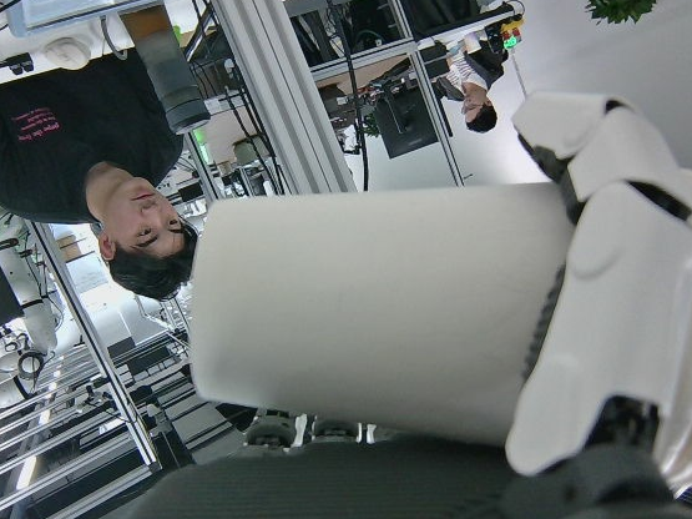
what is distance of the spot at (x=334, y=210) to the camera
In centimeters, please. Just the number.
13.0

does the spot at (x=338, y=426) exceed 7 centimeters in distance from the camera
Yes

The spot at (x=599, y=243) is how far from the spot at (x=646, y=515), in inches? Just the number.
1.5

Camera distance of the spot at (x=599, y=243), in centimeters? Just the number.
8.7

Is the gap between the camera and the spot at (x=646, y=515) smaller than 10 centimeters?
Yes

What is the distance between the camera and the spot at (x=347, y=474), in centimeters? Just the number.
10.0

